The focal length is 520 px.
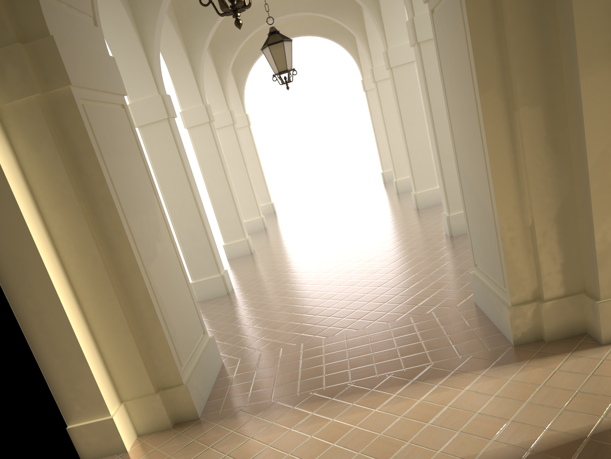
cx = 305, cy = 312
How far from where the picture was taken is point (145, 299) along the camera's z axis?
18.0 feet

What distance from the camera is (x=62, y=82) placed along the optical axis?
15.7 ft

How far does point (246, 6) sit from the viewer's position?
10.4 feet

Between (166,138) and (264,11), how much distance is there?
8.57 meters

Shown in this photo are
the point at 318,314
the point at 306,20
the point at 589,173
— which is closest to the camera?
the point at 589,173

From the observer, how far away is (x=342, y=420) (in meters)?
5.01

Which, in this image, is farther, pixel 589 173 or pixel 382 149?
pixel 382 149

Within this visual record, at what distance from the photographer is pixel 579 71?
4.30 m

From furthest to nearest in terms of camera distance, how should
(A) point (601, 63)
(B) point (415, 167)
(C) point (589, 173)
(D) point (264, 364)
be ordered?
1. (B) point (415, 167)
2. (D) point (264, 364)
3. (C) point (589, 173)
4. (A) point (601, 63)

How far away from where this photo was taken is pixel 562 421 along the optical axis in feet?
13.5

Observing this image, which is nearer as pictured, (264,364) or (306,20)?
(264,364)

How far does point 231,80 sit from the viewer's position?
1987 centimetres

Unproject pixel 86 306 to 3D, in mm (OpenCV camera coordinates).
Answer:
(-2275, -69, 5421)

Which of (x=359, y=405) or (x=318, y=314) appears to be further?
(x=318, y=314)

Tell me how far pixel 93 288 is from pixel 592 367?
4856 millimetres

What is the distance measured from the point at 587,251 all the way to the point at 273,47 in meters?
5.29

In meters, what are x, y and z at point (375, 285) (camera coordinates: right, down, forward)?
(1.16, -0.45, 8.70)

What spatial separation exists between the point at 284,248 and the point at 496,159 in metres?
9.31

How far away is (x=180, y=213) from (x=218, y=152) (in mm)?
3999

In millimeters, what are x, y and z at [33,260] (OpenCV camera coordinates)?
(-2586, -494, 4962)

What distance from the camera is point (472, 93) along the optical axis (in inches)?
194

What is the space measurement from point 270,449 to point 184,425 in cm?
138

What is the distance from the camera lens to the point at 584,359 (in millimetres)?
4868
